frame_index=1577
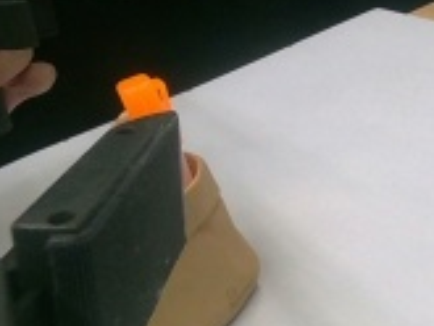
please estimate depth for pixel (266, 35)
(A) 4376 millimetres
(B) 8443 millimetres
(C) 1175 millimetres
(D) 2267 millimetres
(C)
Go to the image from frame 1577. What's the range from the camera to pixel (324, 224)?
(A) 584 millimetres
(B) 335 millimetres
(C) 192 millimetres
(B)
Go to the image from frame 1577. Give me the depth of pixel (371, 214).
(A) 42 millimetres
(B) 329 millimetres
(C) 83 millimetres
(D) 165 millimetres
(B)
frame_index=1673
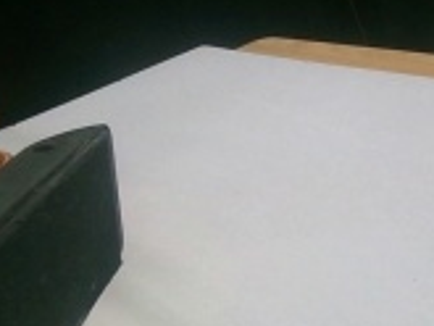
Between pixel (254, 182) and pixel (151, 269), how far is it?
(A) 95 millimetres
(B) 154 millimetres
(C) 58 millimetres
(A)
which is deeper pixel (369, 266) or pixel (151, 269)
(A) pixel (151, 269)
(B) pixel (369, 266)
(A)
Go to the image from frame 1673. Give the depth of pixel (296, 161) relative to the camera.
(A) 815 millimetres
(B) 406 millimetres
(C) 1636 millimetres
(B)
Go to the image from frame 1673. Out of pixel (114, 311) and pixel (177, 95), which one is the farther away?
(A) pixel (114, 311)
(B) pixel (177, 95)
(B)
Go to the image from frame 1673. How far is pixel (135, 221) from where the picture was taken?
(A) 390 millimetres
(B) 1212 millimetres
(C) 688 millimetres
(A)
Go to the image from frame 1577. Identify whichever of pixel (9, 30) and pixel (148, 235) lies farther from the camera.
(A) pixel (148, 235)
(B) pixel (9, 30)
(B)
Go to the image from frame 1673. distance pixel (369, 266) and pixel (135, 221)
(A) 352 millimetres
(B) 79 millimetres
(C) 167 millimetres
(C)
